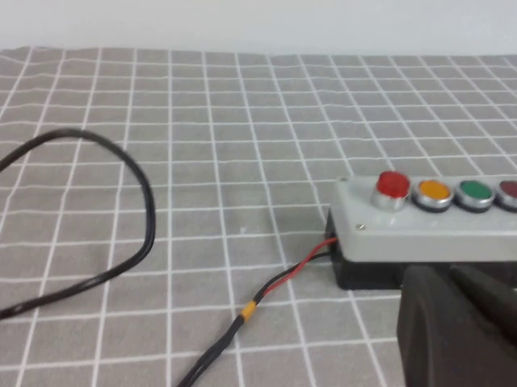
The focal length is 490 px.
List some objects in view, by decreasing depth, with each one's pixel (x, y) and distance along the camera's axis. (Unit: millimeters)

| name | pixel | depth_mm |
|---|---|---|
| black cable | [18, 309] | 360 |
| black cable | [211, 354] | 338 |

